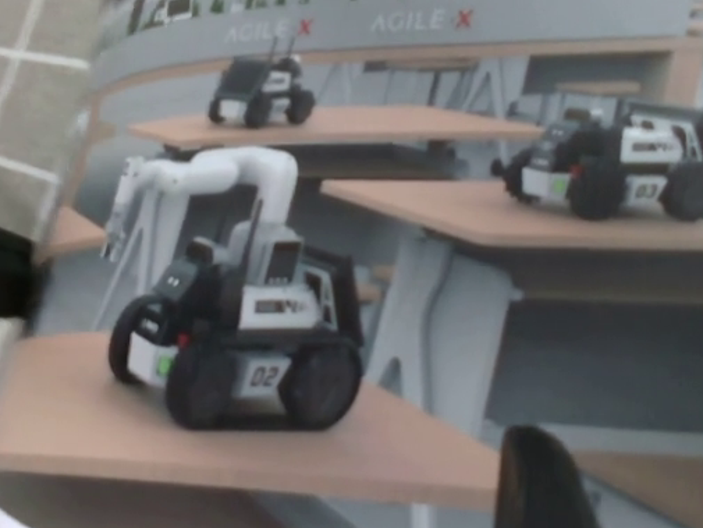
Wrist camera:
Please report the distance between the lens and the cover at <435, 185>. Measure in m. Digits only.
0.148

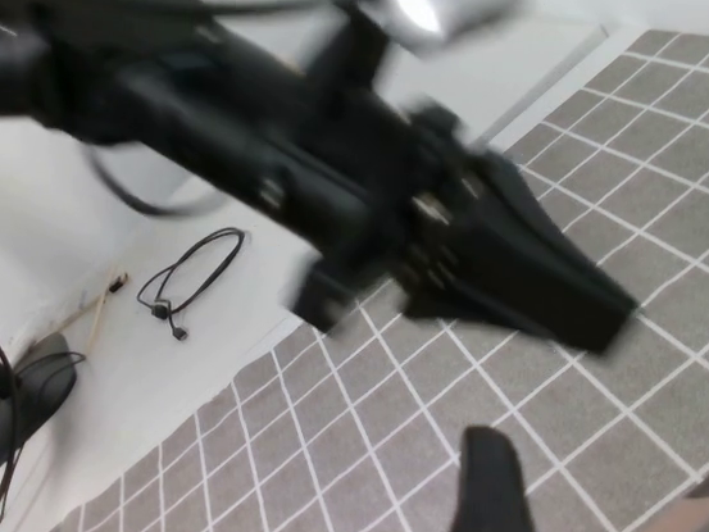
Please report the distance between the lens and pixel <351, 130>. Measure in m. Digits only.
0.248

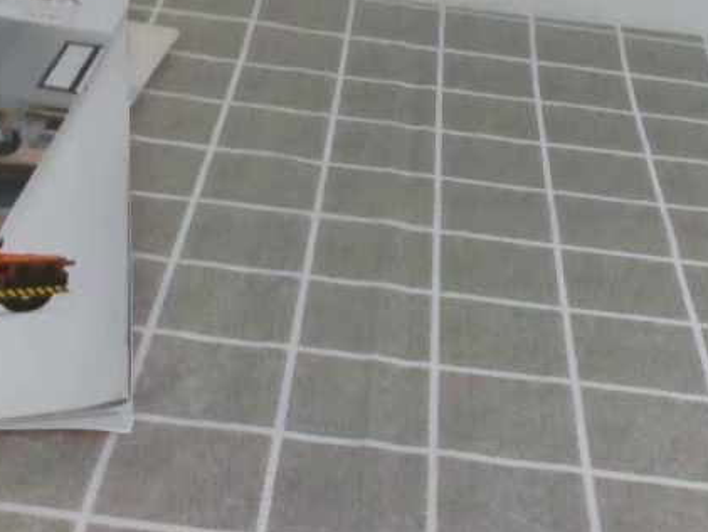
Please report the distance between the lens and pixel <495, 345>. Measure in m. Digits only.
0.289

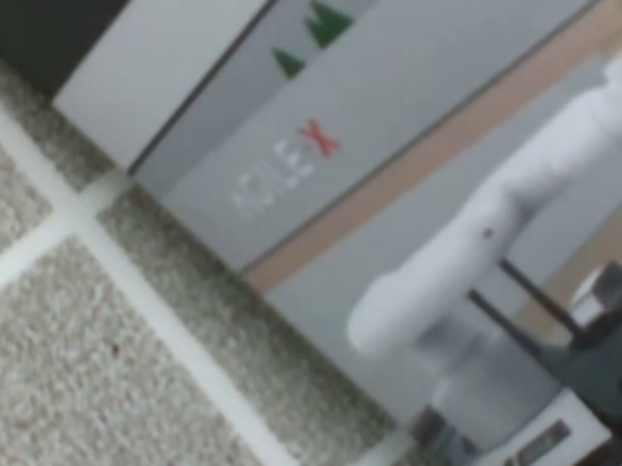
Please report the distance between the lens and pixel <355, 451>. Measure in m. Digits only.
0.122

